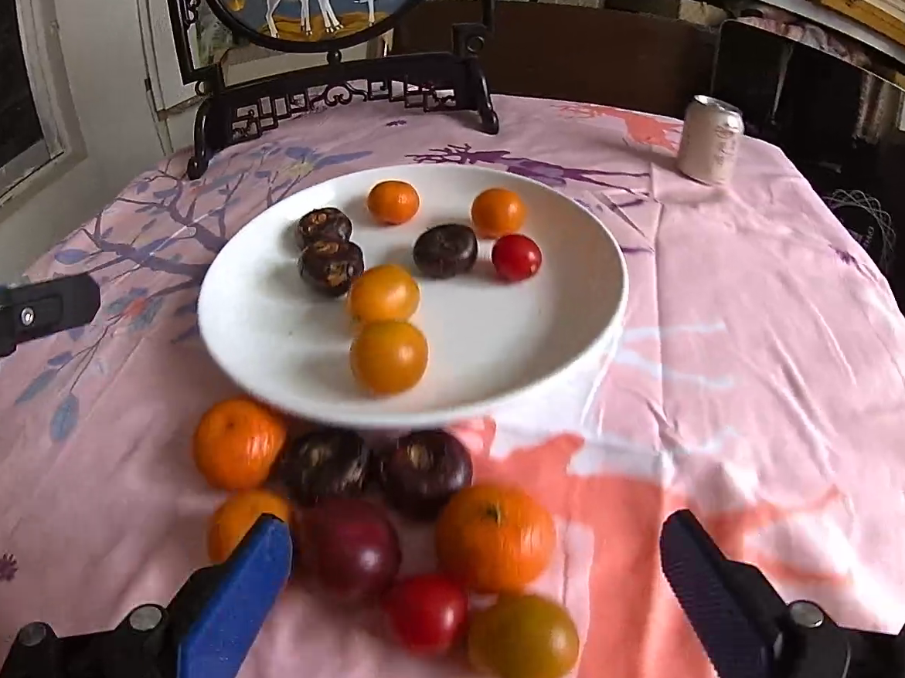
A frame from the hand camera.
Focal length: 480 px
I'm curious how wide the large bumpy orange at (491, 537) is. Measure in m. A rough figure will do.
0.04 m wide.

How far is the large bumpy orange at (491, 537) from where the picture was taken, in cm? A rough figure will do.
Maybe 15 cm.

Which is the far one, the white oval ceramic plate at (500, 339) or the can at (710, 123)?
Farther: the can

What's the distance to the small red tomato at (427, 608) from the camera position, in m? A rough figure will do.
About 0.15 m.

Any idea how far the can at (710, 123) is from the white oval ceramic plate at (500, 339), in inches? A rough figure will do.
It comes to 14 in.

